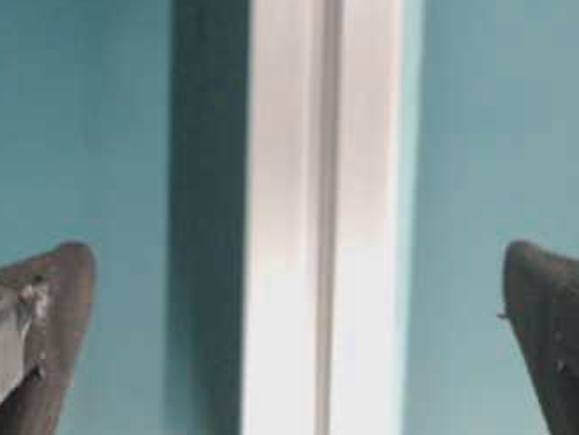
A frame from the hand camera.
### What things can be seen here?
Two gripper fingers, a pale grooved vertical strip, blue-green surfaces

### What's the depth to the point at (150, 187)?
It's about 283 millimetres away.

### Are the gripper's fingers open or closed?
The gripper's fingers are open, with a wide gap between them.

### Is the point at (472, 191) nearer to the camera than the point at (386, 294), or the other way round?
It looks like the point at (386, 294) is nearer.

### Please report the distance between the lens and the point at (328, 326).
Close to 258 millimetres.

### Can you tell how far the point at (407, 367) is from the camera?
297 millimetres from the camera.

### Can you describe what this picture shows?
Two dark gripper fingers sit at either side of a blurry close-up of a pale vertical strip with a groove down it, against a blue-green background.

